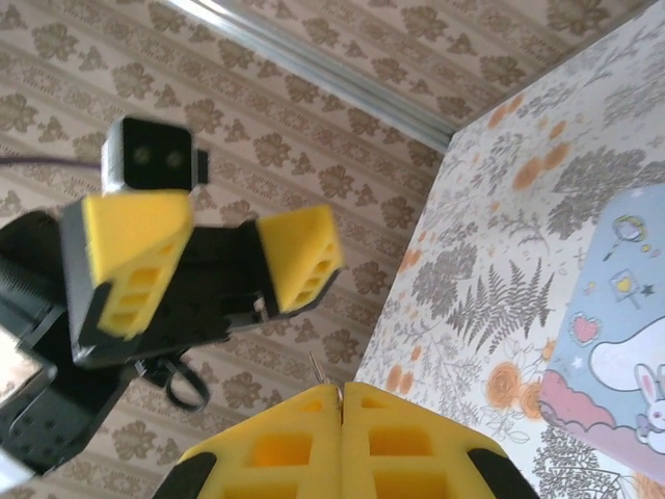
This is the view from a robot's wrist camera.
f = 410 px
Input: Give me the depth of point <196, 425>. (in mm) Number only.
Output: 706
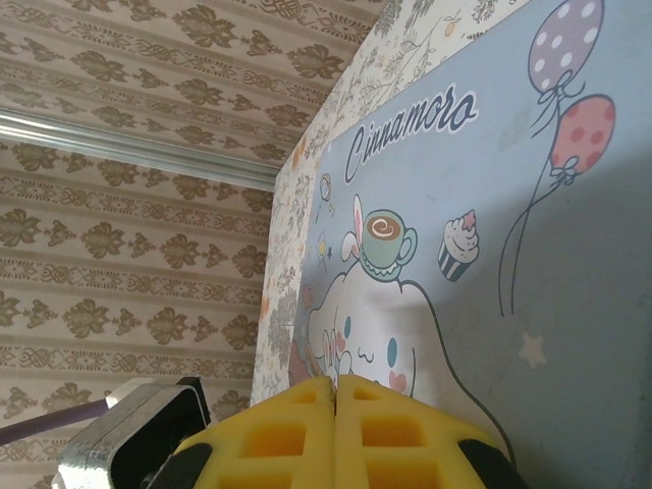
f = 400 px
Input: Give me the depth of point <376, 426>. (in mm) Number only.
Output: 71
